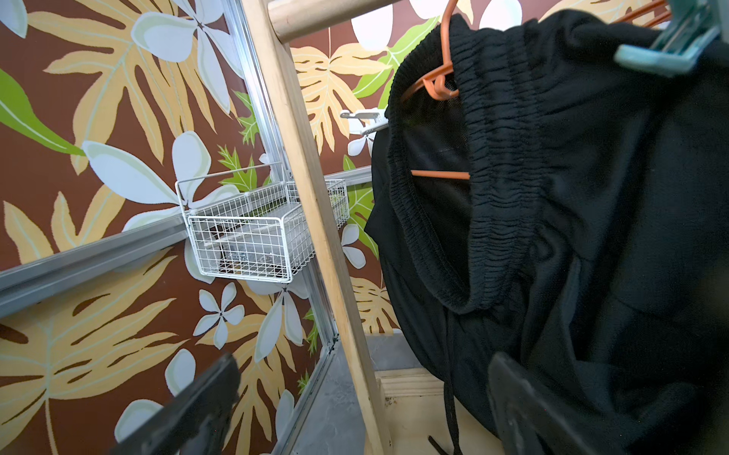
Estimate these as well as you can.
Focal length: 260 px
If the wooden rack post seen at (287, 19) and the teal clothespin seen at (649, 60) traded places, would the teal clothespin seen at (649, 60) then be on the right or left of the wooden rack post seen at (287, 19) in the photo?
Left.

If the wooden rack post seen at (287, 19) were shoved sideways into the teal clothespin seen at (649, 60), which side of the wooden rack post seen at (287, 19) would take the hit, right or left, as the camera sees it?
Right.

Lowering the maximum range of a depth filter until one of the teal clothespin seen at (649, 60) or the wooden rack post seen at (287, 19) is dropped, which goes first?
The wooden rack post.

